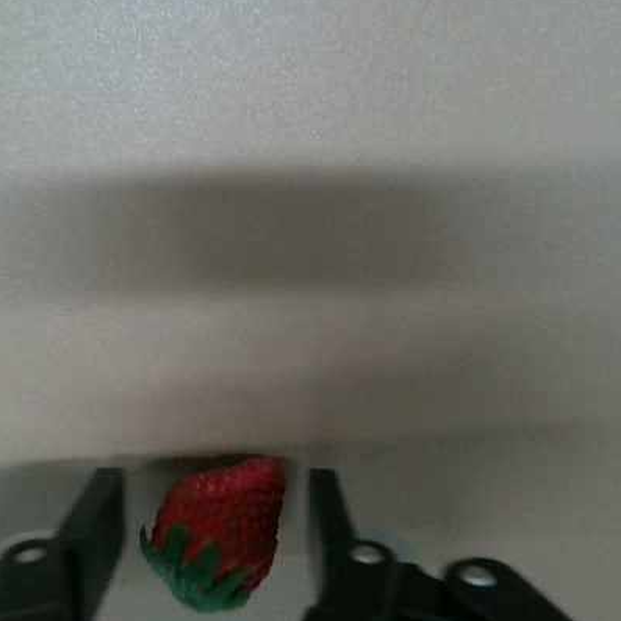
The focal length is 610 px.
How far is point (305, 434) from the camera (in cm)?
15.9
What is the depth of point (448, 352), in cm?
15.4
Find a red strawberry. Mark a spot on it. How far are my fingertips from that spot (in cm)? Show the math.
Where the fingertips would meet: pixel (214, 501), depth ~ 16.4 cm
Red strawberry: pixel (213, 540), depth ~ 13.7 cm
Ahead = object depth - fingertip depth = 13.7 - 16.4 = -2.7 cm
Right of the fingertips ~ 0.2 cm
Down from the fingertips ~ -0.2 cm
Distance = sqrt(ahead**2 + right**2 + down**2) = sqrt((-2.7)**2 + 0.2**2 + (-0.2)**2) = 2.7 cm
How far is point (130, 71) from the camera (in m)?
0.137
